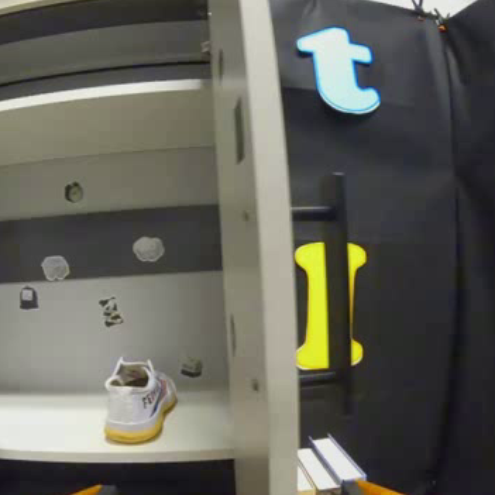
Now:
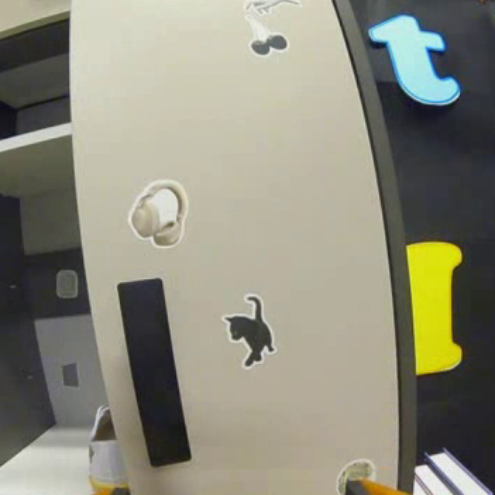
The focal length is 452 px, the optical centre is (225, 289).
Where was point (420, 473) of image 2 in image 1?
[303, 457]
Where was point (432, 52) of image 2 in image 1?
[357, 64]
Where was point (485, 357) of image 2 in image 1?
[391, 358]
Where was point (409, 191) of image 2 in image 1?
[314, 192]
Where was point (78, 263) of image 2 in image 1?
[1, 235]
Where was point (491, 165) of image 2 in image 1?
[404, 173]
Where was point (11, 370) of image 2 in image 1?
out of view
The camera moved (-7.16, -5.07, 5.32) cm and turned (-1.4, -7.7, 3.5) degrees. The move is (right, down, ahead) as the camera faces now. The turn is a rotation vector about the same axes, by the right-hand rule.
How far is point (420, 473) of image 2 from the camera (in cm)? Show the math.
Match in image 1: (303, 457)
Lens distortion: too large to triangulate
Depth ≈ 61.8 cm
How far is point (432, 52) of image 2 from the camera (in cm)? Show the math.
Match in image 1: (357, 64)
Lens distortion: too large to triangulate
Depth ≈ 88.4 cm
